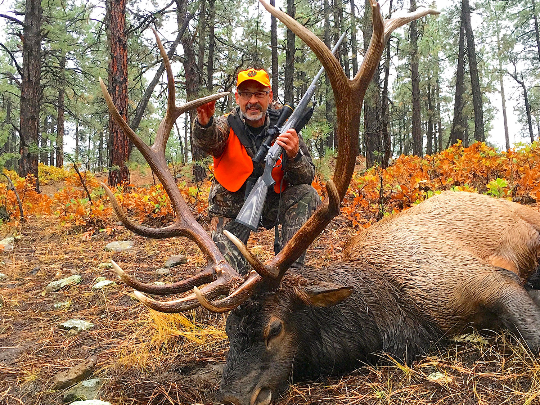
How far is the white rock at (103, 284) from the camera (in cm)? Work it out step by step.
Edge pixels: (92, 288), (114, 281)
Physical size ≈ 25.5 cm
Size in the image = √((114 − 92)² + (288 − 281)²) = 23 px
Focal length ≈ 360 px
Distance = focal length × physical size / size in the image = 360 × 25.5 / 23 = 399.1 cm
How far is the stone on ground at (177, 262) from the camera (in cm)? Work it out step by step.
Edge pixels: (164, 264), (186, 258)
Physical size ≈ 29.2 cm
Size in the image = √((186 − 164)² + (264 − 258)²) = 23 px
Distance = focal length × physical size / size in the image = 360 × 29.2 / 23 = 457.0 cm
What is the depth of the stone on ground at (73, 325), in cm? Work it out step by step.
Edge pixels: (60, 323), (93, 326)
Physical size ≈ 30.1 cm
Size in the image = √((93 − 60)² + (326 − 323)²) = 33 px
Distance = focal length × physical size / size in the image = 360 × 30.1 / 33 = 328.4 cm
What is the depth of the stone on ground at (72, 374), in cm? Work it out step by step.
Edge pixels: (52, 386), (96, 363)
Physical size ≈ 33.0 cm
Size in the image = √((96 − 52)² + (386 − 363)²) = 50 px
Distance = focal length × physical size / size in the image = 360 × 33.0 / 50 = 237.6 cm
